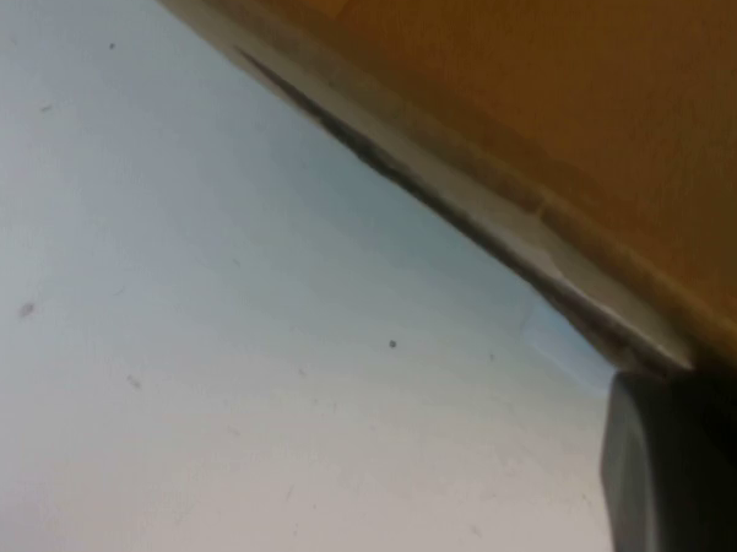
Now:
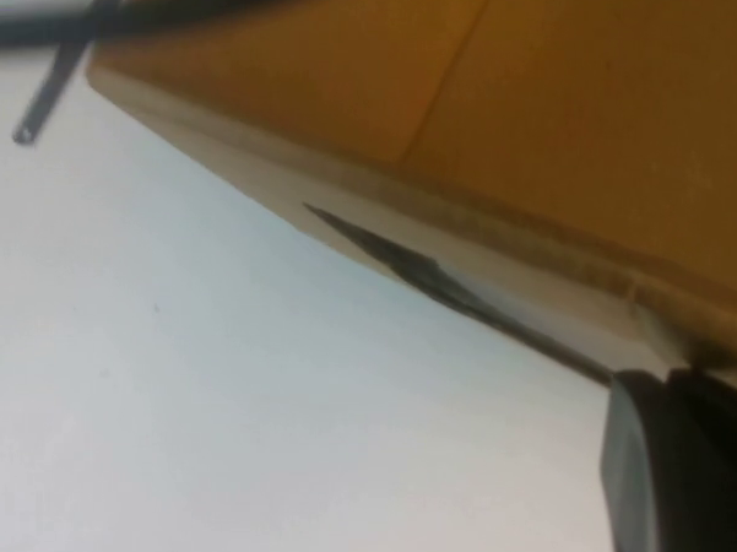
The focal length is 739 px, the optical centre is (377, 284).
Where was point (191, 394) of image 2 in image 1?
[146, 147]
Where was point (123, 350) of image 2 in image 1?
[65, 95]
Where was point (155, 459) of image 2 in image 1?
[102, 210]
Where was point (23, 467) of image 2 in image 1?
out of view
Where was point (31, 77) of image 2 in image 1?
out of view
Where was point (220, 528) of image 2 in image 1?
[174, 281]
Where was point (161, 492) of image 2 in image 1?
[108, 243]
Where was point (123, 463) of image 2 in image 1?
[64, 212]
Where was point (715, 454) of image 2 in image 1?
on the gripper
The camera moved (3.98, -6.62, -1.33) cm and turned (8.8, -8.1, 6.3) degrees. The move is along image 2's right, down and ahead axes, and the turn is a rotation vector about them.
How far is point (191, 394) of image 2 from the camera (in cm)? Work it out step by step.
Same point in image 1: (146, 147)
Lens distortion: small
Without the rotation = (146, 147) rotated by (-8.8, 8.1, -6.3) degrees = (252, 284)
Disparity in y = 284 - 394 = -110 px
Pixels from centre = 284 - 284 = 0 px
Depth = (focal length · move down - pixels from centre · move ahead) / disparity = (739 · (-6.62) - 0 · (-1.33)) / (-110) = (-4892.18 - 0) / (-110) = -4892.18 / (-110) = 44.5 cm
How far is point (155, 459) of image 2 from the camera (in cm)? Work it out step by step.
Same point in image 1: (102, 210)
Lens distortion: small
Without the rotation = (102, 210) rotated by (-8.8, 8.1, -6.3) degrees = (216, 348)
Disparity in y = 348 - 459 = -111 px
Pixels from centre = 348 - 284 = 64 px
Depth = (focal length · move down - pixels from centre · move ahead) / disparity = (739 · (-6.62) - 64 · (-1.33)) / (-111) = (-4892.18 - (-85.12)) / (-111) = -4807.06 / (-111) = 43.3 cm
